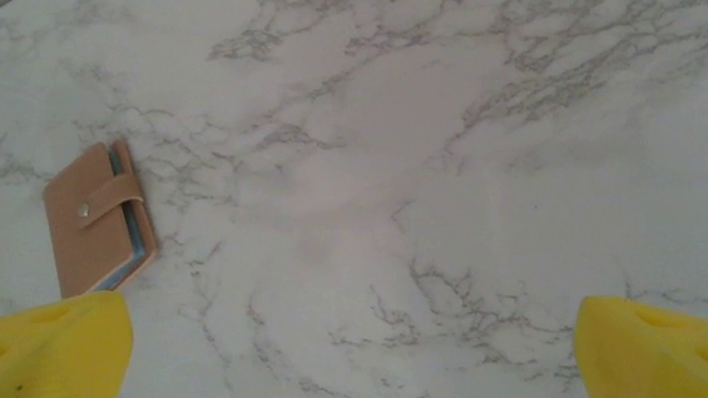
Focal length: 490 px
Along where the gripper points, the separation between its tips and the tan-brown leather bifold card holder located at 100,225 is 20.4cm.
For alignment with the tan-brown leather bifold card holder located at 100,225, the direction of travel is left.
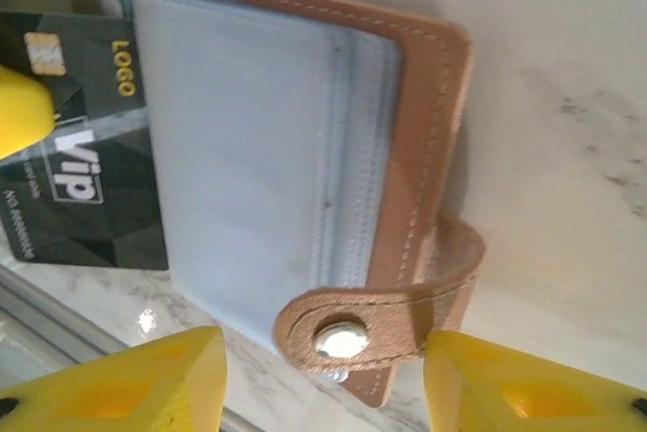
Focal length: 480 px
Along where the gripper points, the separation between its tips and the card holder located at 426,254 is 1.3cm.
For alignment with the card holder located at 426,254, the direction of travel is right.
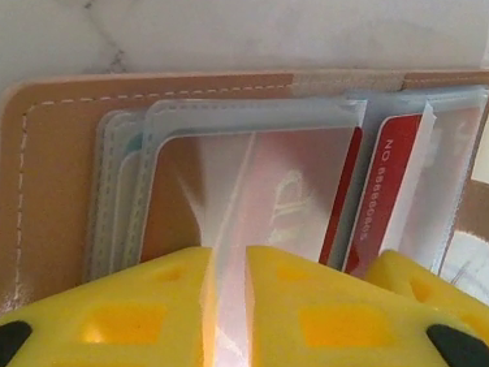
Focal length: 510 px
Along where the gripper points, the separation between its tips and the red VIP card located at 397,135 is 3.5cm.
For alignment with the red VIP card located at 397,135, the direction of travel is right.
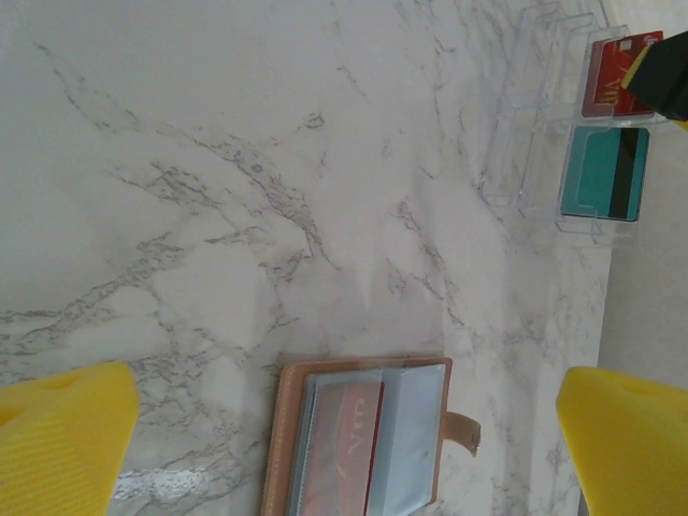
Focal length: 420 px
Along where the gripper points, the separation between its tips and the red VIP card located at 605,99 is 30.9cm.
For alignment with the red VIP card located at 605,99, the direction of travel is right.
